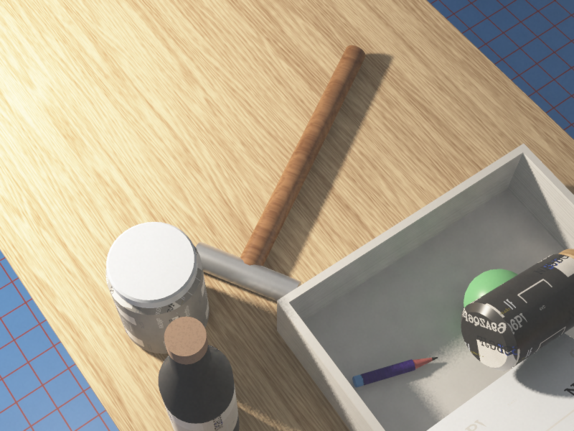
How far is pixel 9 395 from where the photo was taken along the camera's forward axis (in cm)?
163.8

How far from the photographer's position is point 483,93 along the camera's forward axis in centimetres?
103.7

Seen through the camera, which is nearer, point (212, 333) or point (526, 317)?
point (526, 317)

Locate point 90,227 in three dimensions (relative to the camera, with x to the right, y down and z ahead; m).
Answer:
(-0.204, 0.012, 0.950)

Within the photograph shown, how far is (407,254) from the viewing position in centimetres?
93.5

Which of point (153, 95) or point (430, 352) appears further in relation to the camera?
point (153, 95)

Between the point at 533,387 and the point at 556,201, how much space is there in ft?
0.668

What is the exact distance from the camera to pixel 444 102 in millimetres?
1030

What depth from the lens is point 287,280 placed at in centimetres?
89.5

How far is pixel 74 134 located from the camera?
3.298 ft

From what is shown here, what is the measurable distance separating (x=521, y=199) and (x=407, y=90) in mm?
184

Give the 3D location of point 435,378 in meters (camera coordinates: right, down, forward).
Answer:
(0.141, 0.155, 0.872)

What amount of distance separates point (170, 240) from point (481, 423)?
31.2cm

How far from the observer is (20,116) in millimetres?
1016

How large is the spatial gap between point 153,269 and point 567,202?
0.405m

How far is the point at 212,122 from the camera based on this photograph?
3.328ft

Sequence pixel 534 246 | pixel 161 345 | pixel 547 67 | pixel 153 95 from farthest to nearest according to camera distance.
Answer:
pixel 547 67, pixel 153 95, pixel 534 246, pixel 161 345
